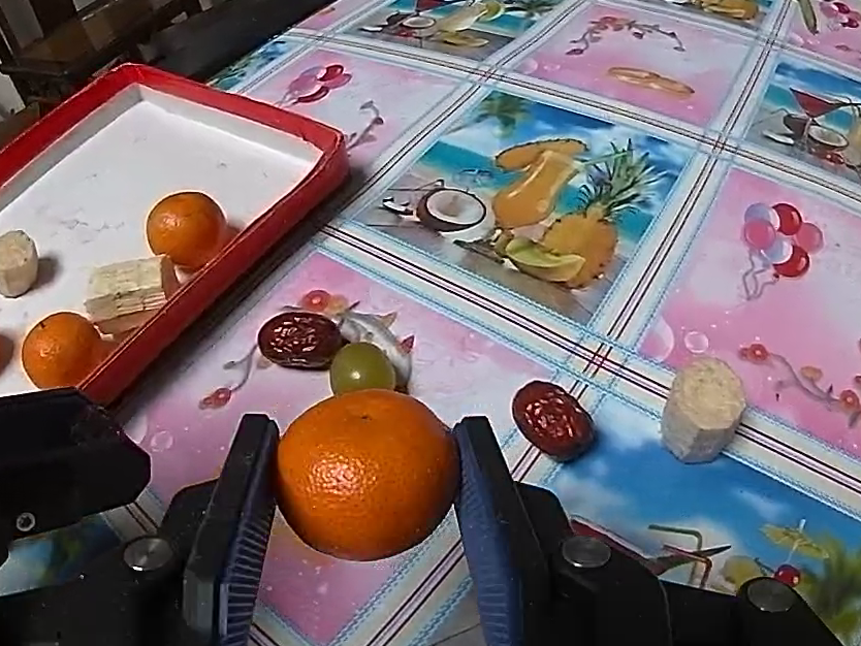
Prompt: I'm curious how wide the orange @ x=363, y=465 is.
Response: 1.3 inches

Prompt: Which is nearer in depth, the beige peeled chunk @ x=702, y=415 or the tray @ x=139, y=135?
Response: the beige peeled chunk

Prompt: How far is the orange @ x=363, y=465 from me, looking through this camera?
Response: 4.1 inches

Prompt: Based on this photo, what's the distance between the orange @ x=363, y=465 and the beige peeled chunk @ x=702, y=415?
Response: 5.0 inches

